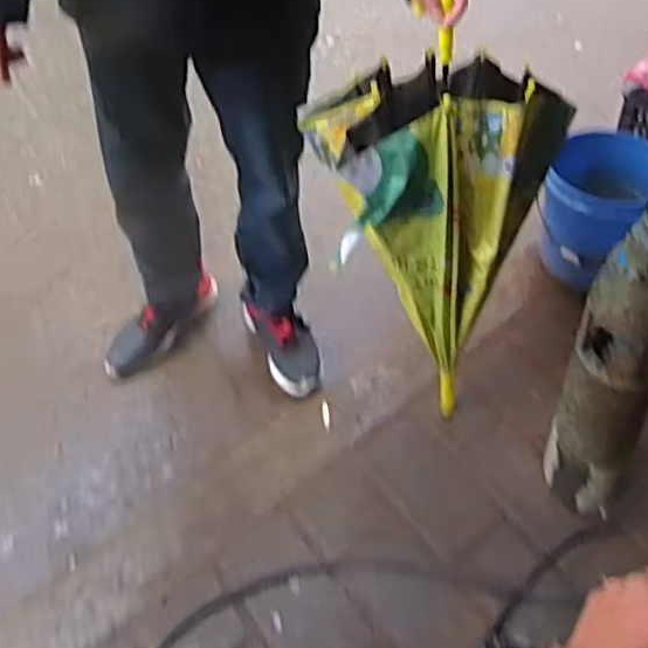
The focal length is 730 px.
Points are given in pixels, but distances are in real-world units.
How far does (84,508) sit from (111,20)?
929 mm

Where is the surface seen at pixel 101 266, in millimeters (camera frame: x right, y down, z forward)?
(-543, -168, 1974)

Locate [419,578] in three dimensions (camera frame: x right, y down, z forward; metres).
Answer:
(0.157, 0.365, 1.234)

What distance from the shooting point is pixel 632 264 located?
0.90 meters

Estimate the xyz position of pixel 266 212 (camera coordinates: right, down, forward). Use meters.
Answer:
(-0.103, -0.215, 1.393)

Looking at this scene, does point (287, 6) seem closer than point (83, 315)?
Yes

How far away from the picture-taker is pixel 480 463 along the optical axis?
135.0 centimetres

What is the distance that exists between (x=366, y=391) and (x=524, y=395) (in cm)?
31.0

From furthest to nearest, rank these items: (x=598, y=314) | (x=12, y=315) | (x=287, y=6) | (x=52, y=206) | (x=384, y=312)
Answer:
(x=52, y=206) → (x=12, y=315) → (x=384, y=312) → (x=287, y=6) → (x=598, y=314)

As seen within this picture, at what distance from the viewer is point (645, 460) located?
1315 millimetres

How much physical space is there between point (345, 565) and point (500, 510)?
0.26 m

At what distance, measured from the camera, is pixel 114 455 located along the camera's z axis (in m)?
1.64

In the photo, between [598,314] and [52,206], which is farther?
[52,206]

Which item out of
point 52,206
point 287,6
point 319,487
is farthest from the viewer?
point 52,206

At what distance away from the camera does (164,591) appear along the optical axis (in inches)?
49.64

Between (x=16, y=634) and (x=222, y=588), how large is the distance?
279 millimetres

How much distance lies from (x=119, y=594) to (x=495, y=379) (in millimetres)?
727

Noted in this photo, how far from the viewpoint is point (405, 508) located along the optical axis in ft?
4.28

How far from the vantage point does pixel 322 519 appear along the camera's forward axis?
1.30 meters

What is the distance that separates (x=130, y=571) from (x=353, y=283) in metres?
0.72

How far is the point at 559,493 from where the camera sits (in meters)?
1.25

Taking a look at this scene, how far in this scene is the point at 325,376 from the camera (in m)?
1.76

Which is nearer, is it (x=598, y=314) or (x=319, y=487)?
(x=598, y=314)
